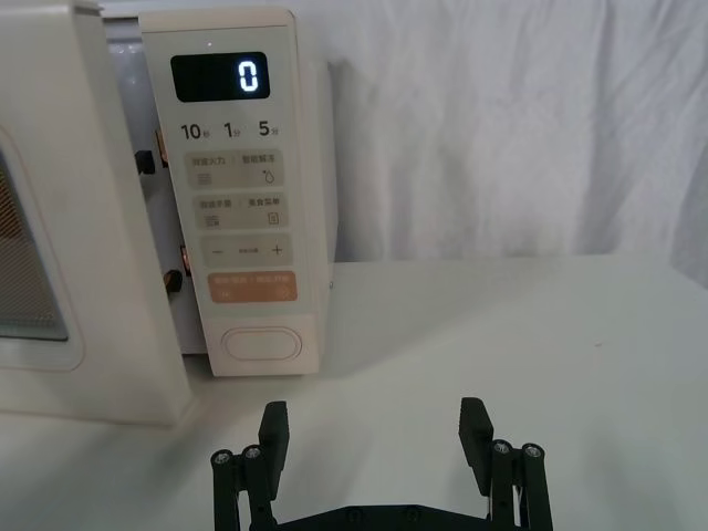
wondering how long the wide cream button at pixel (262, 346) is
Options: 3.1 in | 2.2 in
2.2 in
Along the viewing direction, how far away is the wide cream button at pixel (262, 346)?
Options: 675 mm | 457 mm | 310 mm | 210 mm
310 mm
